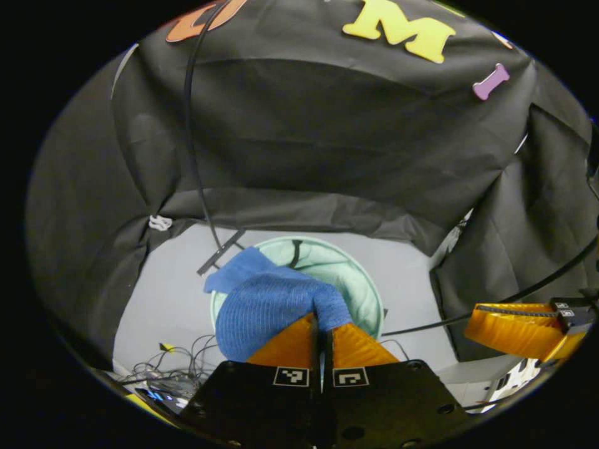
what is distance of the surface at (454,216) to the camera 0.811 metres
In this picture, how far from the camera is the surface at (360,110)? 0.528 metres
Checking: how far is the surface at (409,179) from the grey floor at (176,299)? 1.086 metres
